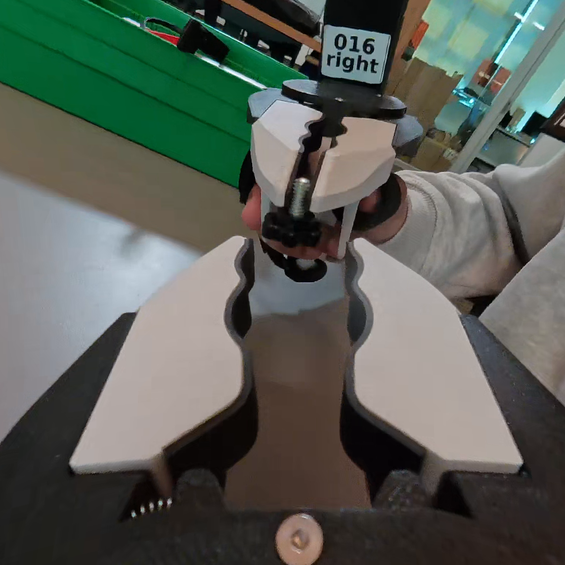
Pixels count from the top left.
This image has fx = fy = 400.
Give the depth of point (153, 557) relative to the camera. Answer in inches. 2.0
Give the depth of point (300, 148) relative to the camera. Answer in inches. 5.9
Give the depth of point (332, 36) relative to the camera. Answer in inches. 8.9
